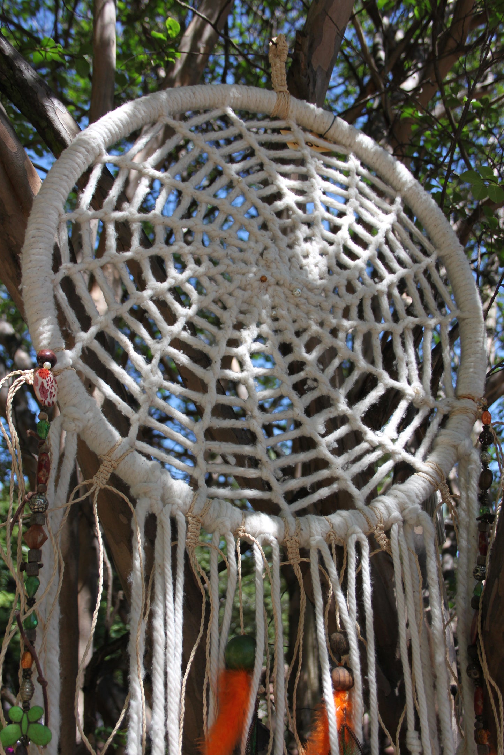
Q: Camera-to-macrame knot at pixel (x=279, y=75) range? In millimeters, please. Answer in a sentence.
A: In this image, the depth of the macrame knot at pixel (x=279, y=75) is roughly 589 millimeters.
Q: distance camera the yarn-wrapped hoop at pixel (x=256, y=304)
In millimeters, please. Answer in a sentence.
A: Seen from the camera, the yarn-wrapped hoop at pixel (x=256, y=304) lies at a depth of 550 millimeters.
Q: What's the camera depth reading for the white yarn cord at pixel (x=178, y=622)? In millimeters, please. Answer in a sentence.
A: Along the camera's viewing axis, the white yarn cord at pixel (x=178, y=622) is 457 millimeters out.
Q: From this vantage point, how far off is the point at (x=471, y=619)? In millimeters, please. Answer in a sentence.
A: The depth of the point at (x=471, y=619) is 498 millimeters.
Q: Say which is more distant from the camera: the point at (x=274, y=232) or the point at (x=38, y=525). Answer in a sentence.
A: From the camera's viewpoint, the farther of the point at (x=274, y=232) and the point at (x=38, y=525) is the point at (x=274, y=232).
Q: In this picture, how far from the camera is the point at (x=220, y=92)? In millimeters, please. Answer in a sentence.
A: The estimated depth of the point at (x=220, y=92) from the camera is 565 millimeters.
